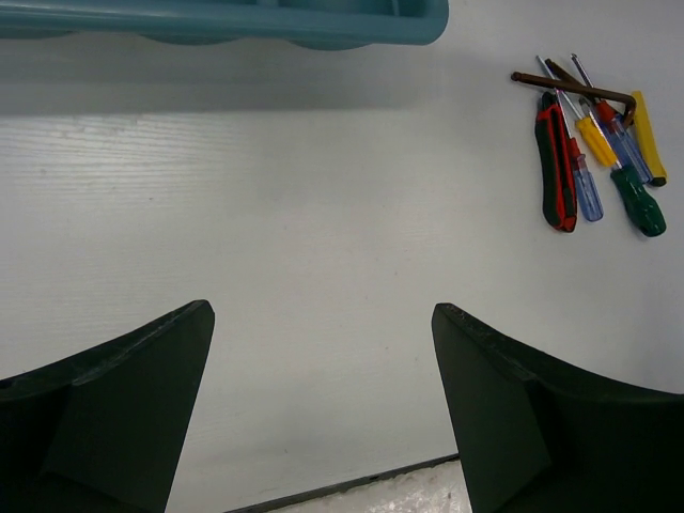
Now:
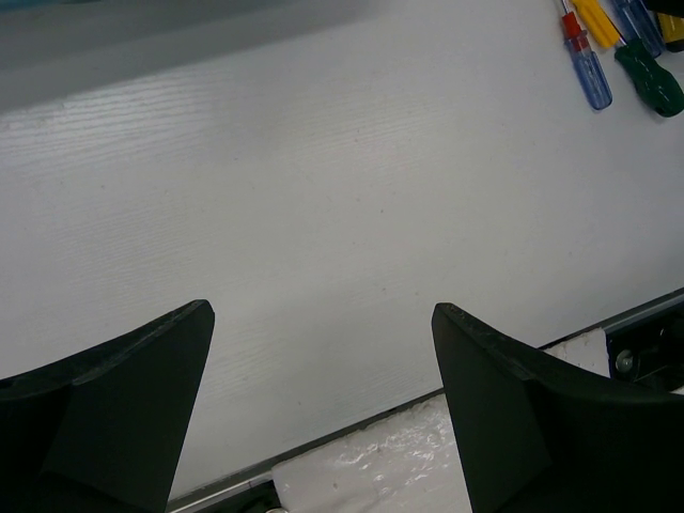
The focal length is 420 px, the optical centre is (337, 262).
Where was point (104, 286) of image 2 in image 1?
[125, 292]
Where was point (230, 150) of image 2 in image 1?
[272, 190]
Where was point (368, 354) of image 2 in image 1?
[361, 411]
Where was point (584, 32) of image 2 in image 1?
[583, 155]
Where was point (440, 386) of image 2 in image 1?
[426, 458]
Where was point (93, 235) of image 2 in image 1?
[129, 241]
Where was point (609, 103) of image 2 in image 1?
[600, 217]
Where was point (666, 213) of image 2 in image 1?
[645, 326]
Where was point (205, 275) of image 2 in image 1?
[224, 300]
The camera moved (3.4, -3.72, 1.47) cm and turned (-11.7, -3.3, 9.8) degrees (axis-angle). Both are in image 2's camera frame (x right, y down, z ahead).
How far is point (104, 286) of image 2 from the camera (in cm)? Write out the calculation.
In image 1: (125, 292)
Lens distortion: small
Without the rotation = (125, 292) rotated by (11.7, 3.3, -9.8) degrees = (156, 239)
Shift in x = 156 - 104 = 52 px
Pixels from centre = 156 - 337 = -181 px
Depth = (focal length × move right - pixels from centre × move ahead) / shift = (420 × 3.4 - (-181) × 1.47) / 52 = (1428 - (-266.07)) / 52 = 1694.07 / 52 = 32.6 cm
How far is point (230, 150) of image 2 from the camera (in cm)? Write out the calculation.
In image 1: (272, 190)
Lens distortion: small
Without the rotation = (272, 190) rotated by (11.7, 3.3, -9.8) degrees = (274, 110)
Shift in x = 274 - 230 = 44 px
Pixels from centre = 274 - 337 = -63 px
Depth = (focal length × move right - pixels from centre × move ahead) / shift = (420 × 3.4 - (-63) × 1.47) / 44 = (1428 - (-92.61)) / 44 = 1520.61 / 44 = 34.6 cm
